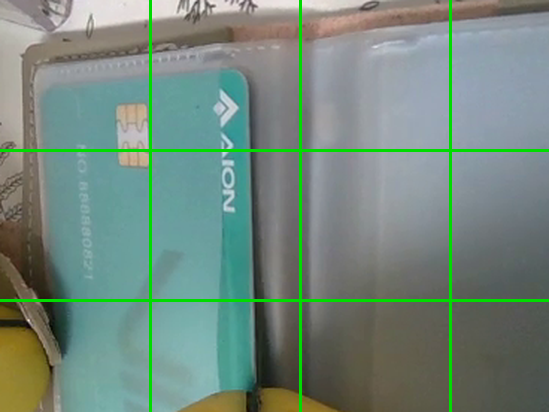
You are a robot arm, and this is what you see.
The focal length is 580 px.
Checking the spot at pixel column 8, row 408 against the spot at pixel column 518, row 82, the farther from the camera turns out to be the spot at pixel column 8, row 408.
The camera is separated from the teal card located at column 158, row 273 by 10cm.
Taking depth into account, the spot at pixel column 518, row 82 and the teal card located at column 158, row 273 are 6cm apart.
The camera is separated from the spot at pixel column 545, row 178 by 7cm.
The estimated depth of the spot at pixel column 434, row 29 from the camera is 8cm.
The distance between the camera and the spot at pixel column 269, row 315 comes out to 9cm.
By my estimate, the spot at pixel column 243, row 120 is 9cm from the camera.
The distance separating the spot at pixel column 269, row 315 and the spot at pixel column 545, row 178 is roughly 4cm.
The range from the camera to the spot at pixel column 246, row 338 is 9cm.
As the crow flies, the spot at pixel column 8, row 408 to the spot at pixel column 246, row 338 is 6cm.
